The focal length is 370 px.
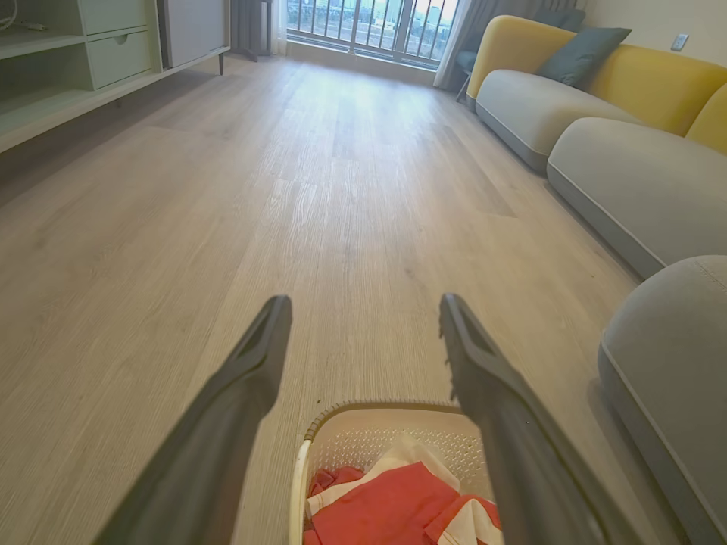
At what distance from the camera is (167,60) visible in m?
1.530

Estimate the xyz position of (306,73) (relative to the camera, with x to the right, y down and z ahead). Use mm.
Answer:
(-462, -1588, 2904)

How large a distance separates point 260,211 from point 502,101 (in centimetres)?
185.0

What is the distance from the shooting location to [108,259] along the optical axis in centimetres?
85.9

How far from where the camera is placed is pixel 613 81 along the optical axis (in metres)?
2.091

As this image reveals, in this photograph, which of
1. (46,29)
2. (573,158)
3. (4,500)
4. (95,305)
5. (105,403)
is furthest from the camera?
(573,158)

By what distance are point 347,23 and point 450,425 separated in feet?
12.906

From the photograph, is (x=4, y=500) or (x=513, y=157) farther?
(x=513, y=157)

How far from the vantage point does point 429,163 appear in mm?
1723

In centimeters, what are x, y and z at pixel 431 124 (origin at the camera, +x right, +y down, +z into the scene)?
(42.3, -93.9, 230.0)

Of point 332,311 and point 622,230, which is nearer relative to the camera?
point 332,311

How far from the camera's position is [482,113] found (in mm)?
2549

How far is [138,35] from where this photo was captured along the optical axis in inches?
51.54

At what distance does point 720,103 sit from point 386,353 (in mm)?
1891

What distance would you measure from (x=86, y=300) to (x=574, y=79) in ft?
8.986

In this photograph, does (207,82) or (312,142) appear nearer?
(312,142)

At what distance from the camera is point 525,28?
2.501m

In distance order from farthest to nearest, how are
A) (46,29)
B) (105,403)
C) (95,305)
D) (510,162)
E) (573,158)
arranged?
(510,162), (573,158), (46,29), (95,305), (105,403)

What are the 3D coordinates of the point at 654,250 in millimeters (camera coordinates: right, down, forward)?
(877, -67, 1072)

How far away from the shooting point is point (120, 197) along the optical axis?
42.04 inches

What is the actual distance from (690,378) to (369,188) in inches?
43.46

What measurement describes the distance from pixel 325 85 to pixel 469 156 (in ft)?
4.439

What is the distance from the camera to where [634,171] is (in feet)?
3.886
